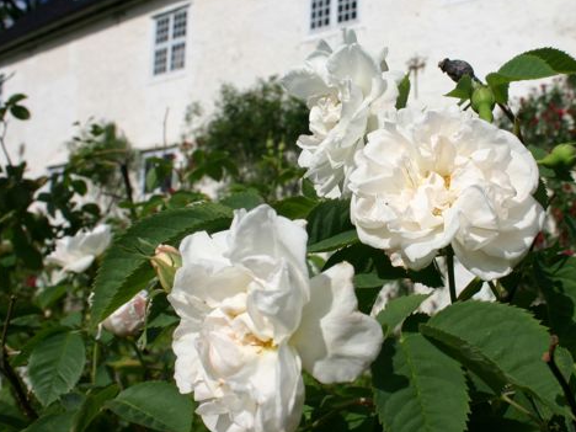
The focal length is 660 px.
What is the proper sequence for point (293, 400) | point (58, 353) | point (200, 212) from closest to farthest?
point (293, 400), point (200, 212), point (58, 353)

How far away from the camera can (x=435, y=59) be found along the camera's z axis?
9.08 meters

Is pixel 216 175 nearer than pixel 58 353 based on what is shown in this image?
No

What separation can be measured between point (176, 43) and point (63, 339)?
41.7 ft

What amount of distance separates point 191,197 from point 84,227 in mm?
1338

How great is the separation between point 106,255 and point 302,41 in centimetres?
1050

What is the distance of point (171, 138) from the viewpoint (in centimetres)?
1290

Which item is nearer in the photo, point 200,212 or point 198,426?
point 200,212

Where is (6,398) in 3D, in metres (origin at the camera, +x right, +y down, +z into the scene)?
(-0.85, 0.55, 2.19)

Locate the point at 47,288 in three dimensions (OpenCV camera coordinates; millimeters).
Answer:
(-674, 202, 1990)

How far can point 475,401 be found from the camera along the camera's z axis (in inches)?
29.3

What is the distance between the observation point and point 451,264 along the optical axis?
0.75m

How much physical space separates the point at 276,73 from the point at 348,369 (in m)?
10.8

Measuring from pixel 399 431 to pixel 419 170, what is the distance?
0.28 metres

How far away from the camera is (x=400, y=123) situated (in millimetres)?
766

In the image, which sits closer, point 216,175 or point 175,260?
point 175,260

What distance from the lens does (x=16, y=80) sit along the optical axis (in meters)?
17.4

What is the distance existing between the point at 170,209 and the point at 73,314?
0.76 meters

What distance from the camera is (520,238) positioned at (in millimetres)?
676

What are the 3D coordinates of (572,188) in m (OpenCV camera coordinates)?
(3.47, -0.32, 7.65)

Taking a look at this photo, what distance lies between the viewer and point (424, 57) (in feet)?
29.6

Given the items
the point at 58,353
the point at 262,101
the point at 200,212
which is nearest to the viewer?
the point at 200,212

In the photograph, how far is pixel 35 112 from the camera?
16552 millimetres
